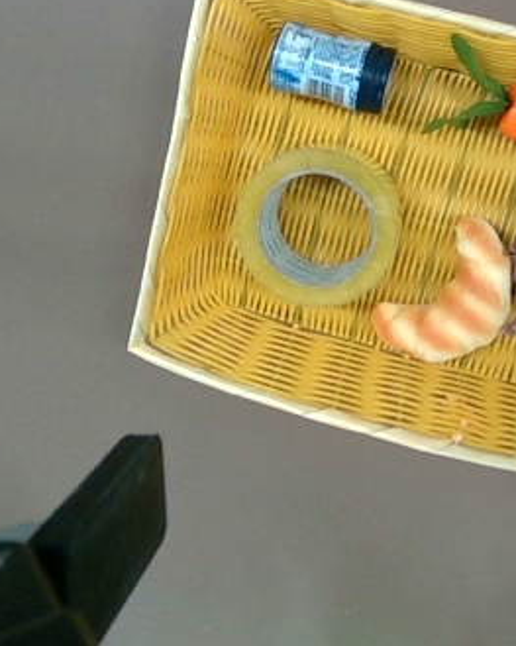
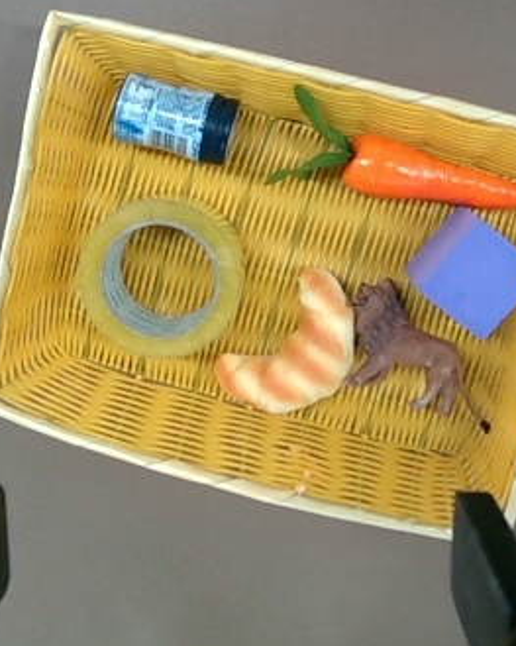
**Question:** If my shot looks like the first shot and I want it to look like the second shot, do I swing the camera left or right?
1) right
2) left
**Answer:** 1

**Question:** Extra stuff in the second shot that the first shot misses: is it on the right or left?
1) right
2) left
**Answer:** 1

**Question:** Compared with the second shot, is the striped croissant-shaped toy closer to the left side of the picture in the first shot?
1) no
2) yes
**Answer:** 1

